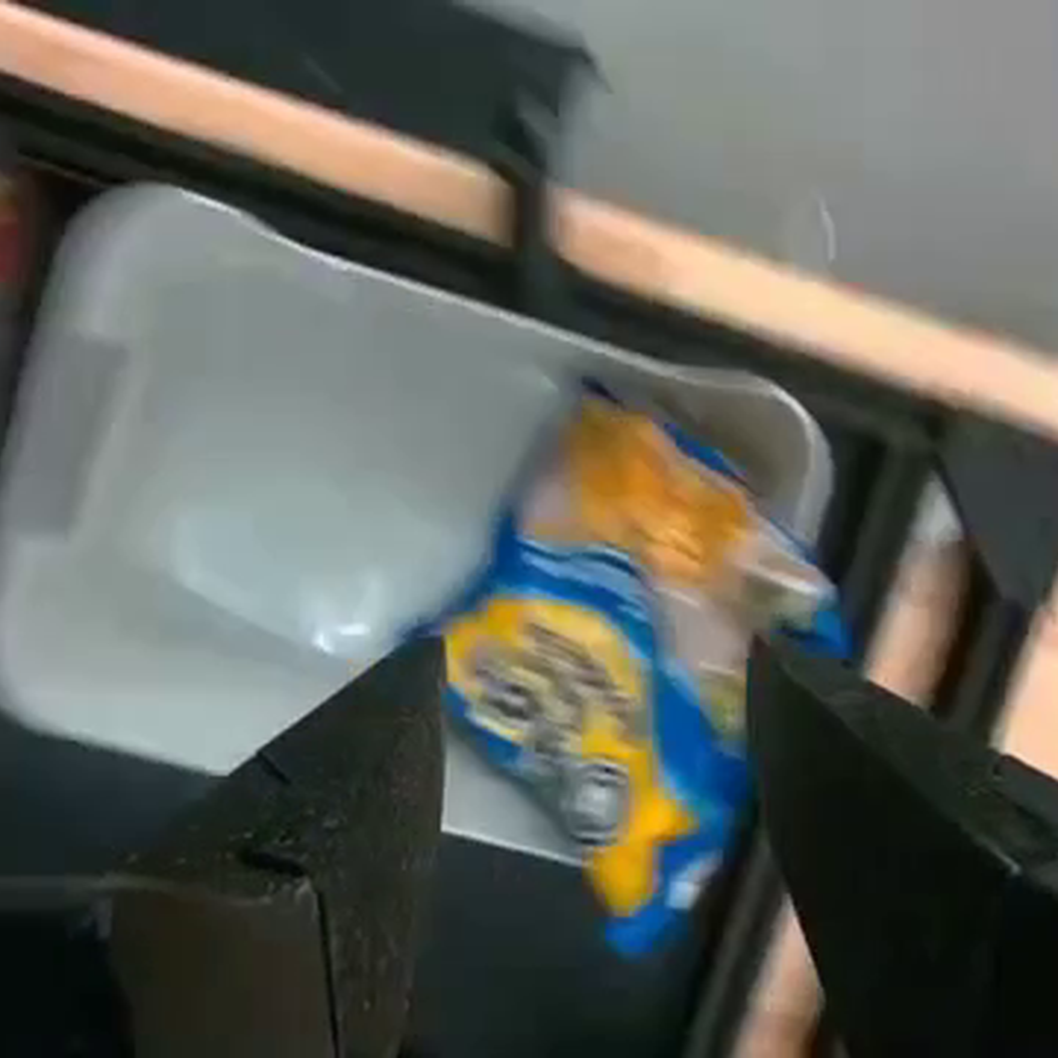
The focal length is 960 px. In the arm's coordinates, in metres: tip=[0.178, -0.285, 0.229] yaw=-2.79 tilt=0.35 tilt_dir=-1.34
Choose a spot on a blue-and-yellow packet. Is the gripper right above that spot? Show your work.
Blue-and-yellow packet: at (624, 589)
Spot straight below the gripper: (541, 576)
Gap right in the picture ≈ 0.023 m
Gap up in the picture ≈ -0.003 m
Picture right, in the arm's axes = (cos(yaw), sin(yaw)) = (cos(-2.79), sin(-2.79)) = (-0.939, -0.344)
Picture up, in the arm's axes = (-sin(yaw), cos(yaw)) = (0.344, -0.939)
Move = gap right * picture right + gap up * picture up = 0.023 * (-0.939, -0.344) + (-0.003) * (0.344, -0.939) = (-0.023, -0.005) m
Target = tip + move = (0.178, -0.285) + (-0.023, -0.005) = (0.155, -0.290) m
Distance to move = sqrt((-0.023)^2 + (-0.005)^2) = 0.024 m
Lined up (within 0.02 m)? 0.024 >= 0.02, so no
